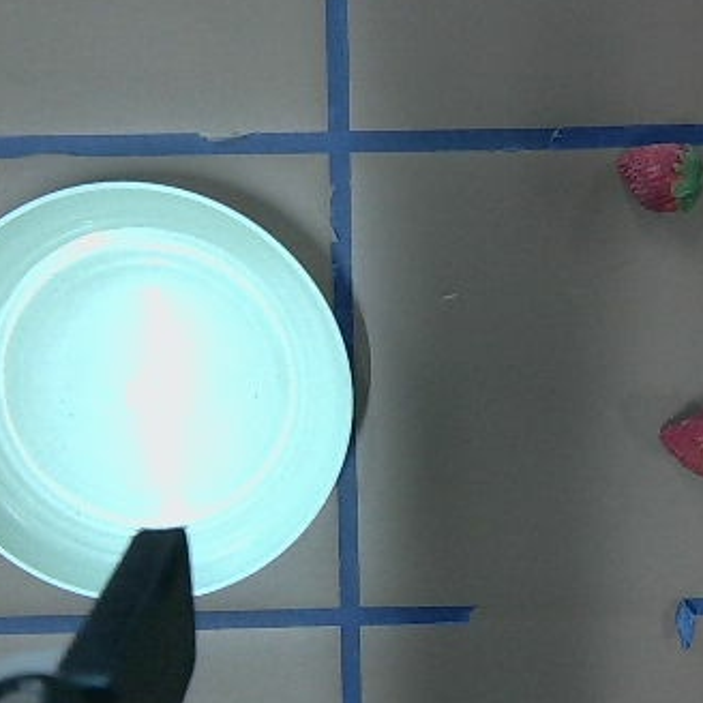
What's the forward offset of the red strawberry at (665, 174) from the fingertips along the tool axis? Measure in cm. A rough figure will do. 29 cm
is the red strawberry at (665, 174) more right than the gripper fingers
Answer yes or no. yes
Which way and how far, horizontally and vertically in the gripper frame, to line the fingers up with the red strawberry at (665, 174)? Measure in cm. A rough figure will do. right 9 cm, up 4 cm
